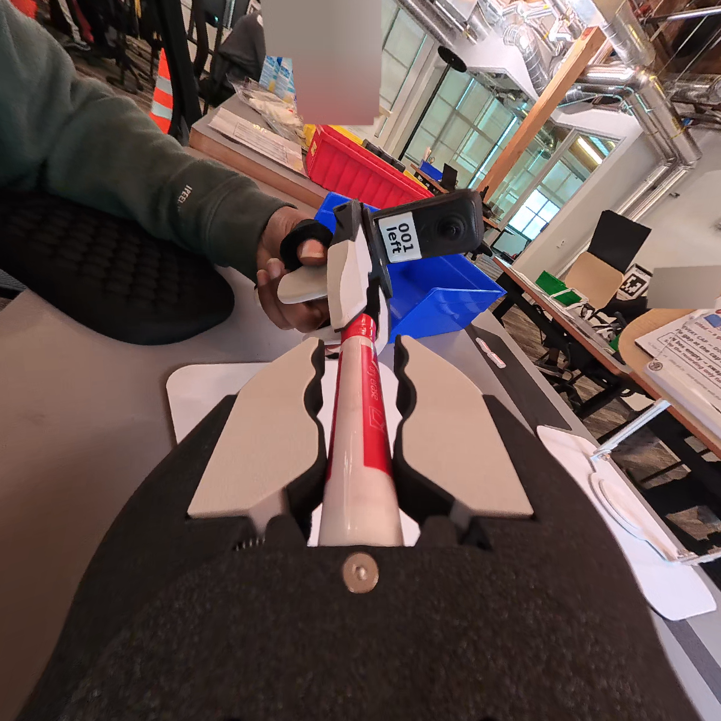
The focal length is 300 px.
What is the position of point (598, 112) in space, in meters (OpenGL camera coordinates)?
(3.347, 3.490, -4.263)

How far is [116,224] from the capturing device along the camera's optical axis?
275 millimetres

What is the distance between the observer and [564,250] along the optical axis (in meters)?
4.843

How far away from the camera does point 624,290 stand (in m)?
2.312

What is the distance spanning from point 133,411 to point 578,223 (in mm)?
5960

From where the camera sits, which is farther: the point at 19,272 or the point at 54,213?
the point at 54,213

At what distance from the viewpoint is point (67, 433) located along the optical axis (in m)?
0.163

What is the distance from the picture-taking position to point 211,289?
0.925 ft

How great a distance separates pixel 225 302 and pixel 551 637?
0.984 ft

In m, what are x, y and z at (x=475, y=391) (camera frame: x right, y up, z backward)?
(0.036, -0.010, -0.095)

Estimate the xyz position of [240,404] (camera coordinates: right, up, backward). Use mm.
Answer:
(-36, -13, -90)

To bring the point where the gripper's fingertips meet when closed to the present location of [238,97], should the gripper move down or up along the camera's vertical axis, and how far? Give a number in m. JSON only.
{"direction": "up", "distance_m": 0.881}

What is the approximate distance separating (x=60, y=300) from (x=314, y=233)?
0.599 feet

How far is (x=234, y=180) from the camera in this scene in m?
0.266

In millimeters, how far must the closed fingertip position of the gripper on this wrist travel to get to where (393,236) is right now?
151

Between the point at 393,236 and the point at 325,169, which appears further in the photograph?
the point at 325,169

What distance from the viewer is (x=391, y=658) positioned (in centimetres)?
4.1

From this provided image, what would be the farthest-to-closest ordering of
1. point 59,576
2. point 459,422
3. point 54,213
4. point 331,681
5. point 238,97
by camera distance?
point 238,97 > point 54,213 > point 59,576 > point 459,422 > point 331,681

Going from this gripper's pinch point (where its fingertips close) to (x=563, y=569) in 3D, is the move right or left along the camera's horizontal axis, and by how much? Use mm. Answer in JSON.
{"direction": "right", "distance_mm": 36}

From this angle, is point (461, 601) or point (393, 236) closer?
point (461, 601)

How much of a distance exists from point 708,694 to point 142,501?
47.0 cm

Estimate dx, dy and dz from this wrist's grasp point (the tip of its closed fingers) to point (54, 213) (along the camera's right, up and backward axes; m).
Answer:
(-0.251, 0.113, -0.105)

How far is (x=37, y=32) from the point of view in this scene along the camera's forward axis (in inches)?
8.68

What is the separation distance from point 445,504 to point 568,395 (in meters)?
3.106

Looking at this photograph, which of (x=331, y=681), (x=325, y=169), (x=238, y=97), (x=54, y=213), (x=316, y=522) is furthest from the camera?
(x=238, y=97)

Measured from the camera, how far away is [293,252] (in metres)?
0.187

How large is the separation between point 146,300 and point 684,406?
0.539 meters
